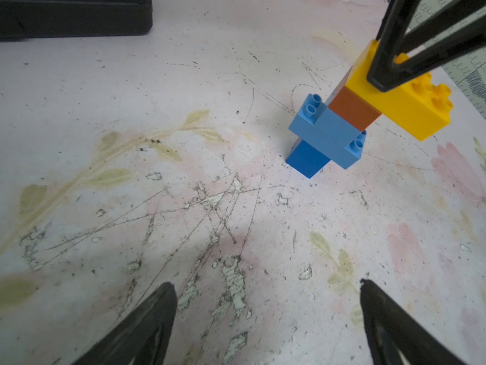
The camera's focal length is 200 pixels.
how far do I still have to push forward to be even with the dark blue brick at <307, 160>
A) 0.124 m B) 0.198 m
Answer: A
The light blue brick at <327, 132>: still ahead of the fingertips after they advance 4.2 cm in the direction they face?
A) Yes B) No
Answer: A
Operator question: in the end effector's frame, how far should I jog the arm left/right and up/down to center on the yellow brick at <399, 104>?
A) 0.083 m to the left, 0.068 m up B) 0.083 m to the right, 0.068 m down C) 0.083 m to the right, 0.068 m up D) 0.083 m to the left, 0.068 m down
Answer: C
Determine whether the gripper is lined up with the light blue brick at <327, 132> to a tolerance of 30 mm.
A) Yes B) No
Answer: B
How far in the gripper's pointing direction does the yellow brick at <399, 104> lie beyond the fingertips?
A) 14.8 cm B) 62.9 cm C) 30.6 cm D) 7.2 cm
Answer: D
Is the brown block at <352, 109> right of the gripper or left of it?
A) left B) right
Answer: B
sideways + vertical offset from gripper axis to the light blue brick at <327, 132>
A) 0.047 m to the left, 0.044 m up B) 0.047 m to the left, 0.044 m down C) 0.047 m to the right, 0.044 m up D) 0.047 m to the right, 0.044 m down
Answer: C
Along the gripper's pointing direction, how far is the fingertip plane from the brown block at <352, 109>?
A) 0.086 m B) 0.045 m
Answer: A
